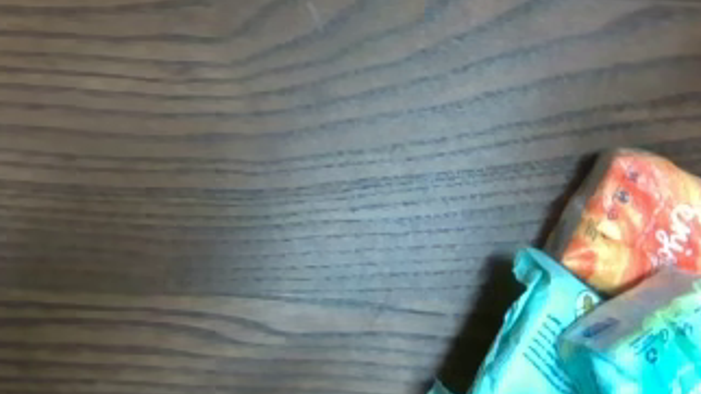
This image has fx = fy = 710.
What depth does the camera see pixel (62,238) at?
25.6 centimeters

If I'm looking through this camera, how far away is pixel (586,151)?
28.7 centimeters

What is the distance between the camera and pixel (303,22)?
27.7 centimeters

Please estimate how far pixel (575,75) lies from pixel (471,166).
5.5 centimeters

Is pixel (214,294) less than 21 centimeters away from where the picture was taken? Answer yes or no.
no

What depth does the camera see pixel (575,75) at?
28.9 centimeters

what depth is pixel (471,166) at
28.0 centimeters

